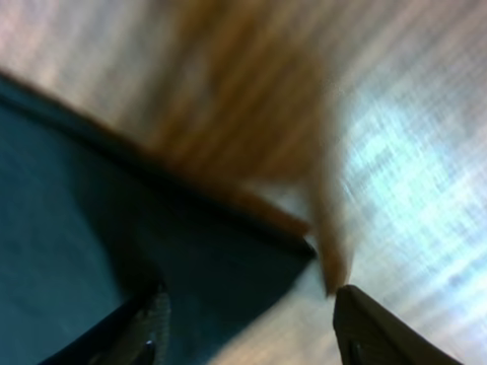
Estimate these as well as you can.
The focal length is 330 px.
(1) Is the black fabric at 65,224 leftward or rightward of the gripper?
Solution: Left
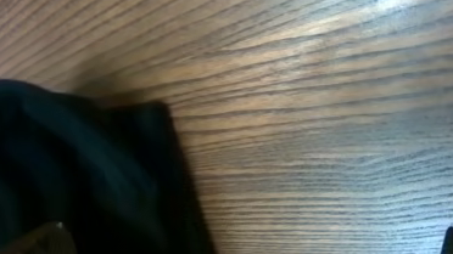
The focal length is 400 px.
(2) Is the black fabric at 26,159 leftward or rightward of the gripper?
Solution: Left
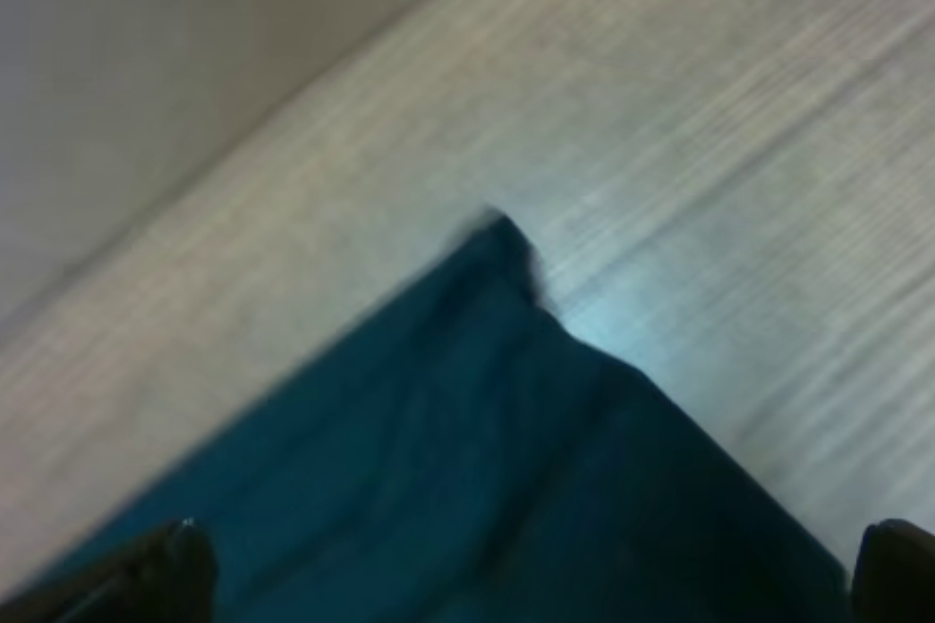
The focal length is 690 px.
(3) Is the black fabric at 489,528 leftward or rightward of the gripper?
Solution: Left
